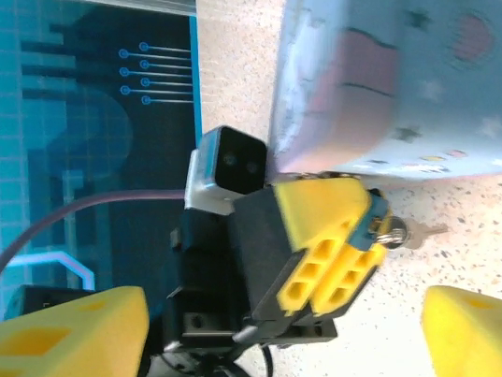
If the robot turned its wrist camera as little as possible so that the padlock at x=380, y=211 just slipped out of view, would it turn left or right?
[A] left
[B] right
[A] left
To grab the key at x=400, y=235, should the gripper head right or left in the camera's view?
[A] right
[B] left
[A] right
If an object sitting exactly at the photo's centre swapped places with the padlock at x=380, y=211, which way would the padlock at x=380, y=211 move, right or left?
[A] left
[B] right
[A] left
